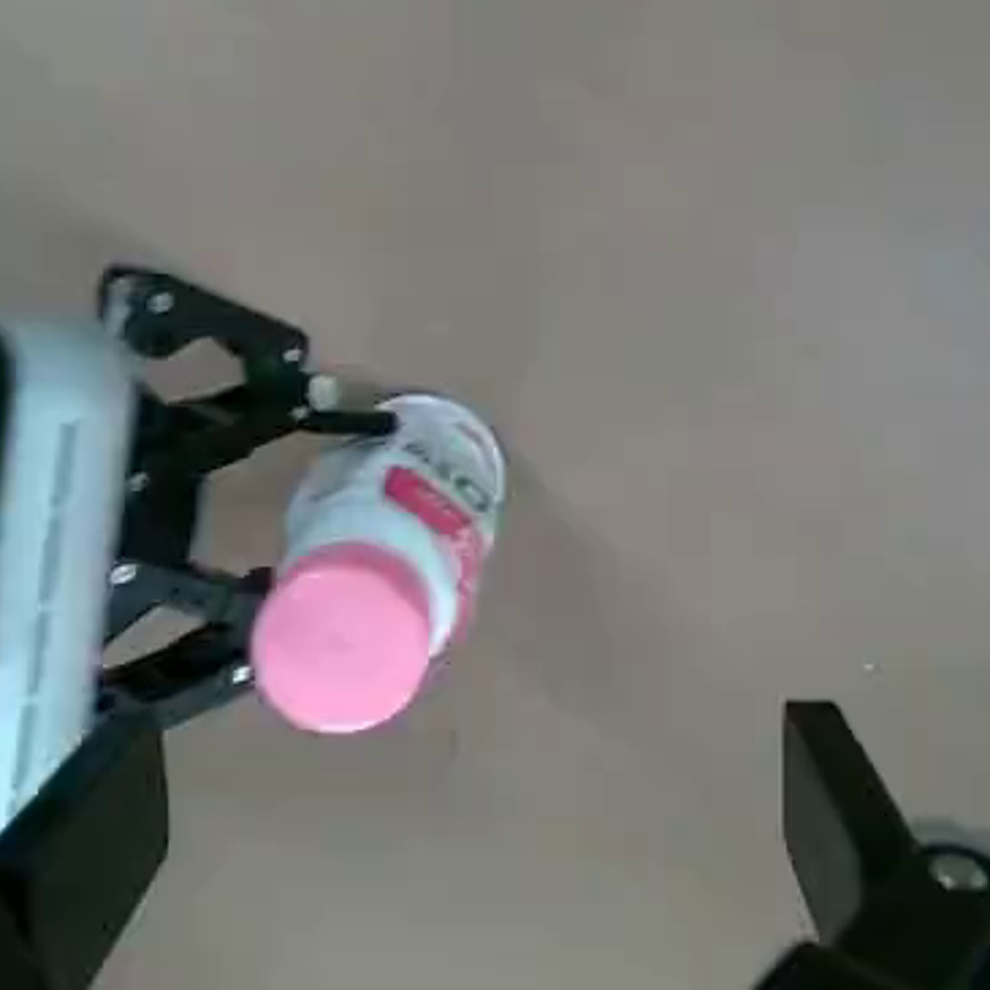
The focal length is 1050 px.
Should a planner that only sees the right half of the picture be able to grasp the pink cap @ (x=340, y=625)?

no

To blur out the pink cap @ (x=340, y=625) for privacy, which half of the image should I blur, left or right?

left

